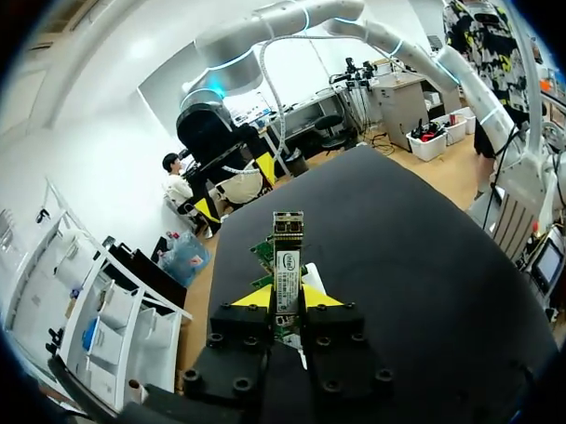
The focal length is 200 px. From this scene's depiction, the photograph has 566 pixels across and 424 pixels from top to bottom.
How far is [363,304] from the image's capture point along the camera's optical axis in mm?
304

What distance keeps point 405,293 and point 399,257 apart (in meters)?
0.080

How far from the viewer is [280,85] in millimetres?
2466

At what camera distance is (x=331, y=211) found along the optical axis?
534 mm

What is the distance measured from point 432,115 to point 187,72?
3374mm

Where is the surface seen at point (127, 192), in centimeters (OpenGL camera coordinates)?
(-199.6, 24.5, -191.5)

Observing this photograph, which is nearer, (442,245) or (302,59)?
(442,245)

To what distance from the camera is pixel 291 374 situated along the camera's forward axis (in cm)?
25.9

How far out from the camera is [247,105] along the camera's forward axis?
254.0cm

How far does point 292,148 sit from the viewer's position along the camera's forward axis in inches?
106.50

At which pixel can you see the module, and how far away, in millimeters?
(286,260), 103 millimeters

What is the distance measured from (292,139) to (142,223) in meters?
2.346

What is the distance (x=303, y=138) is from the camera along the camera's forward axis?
269.4 centimetres

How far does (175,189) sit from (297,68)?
7.855 feet

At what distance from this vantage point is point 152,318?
3.762 feet

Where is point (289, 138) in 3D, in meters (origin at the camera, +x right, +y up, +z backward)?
(0.082, 1.039, -2.616)

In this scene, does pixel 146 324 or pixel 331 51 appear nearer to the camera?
pixel 146 324

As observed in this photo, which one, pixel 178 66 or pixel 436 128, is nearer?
pixel 436 128
